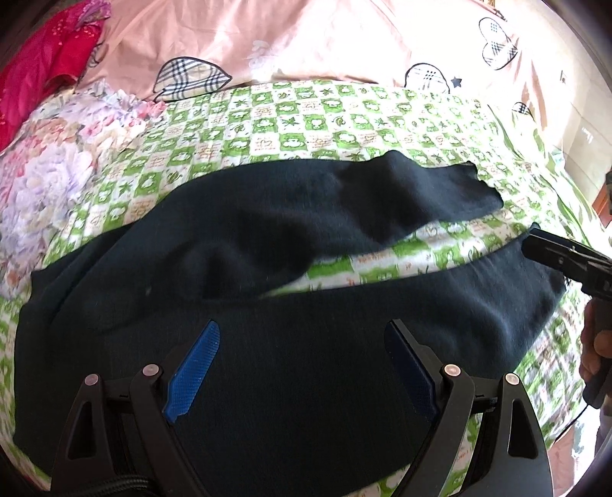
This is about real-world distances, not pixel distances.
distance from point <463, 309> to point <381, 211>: 13.1 cm
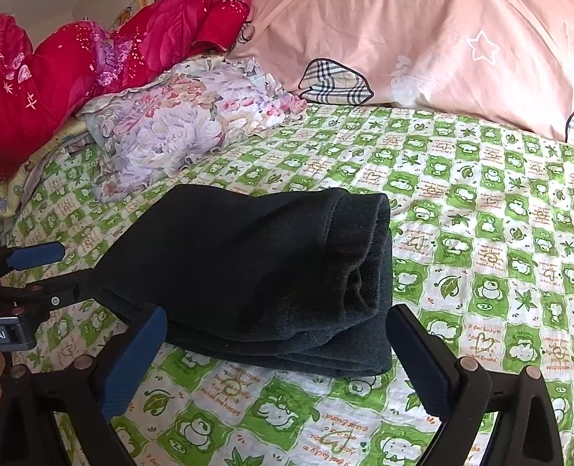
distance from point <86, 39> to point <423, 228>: 65.1 cm
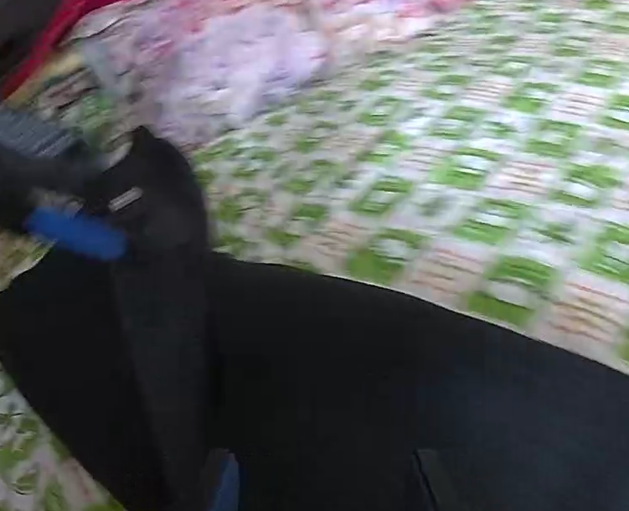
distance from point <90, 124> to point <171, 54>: 13.6 cm
